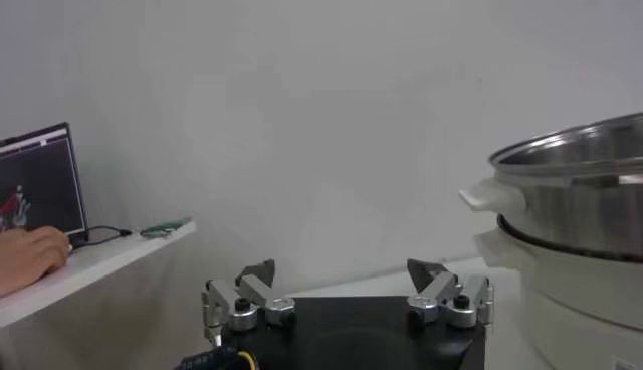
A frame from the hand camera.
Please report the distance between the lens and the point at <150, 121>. 71.7 cm
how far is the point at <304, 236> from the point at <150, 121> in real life 42.1 cm
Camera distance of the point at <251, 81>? 66.6 cm
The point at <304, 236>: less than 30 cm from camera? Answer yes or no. no
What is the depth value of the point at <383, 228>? 66.6 cm
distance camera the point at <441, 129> 61.9 cm
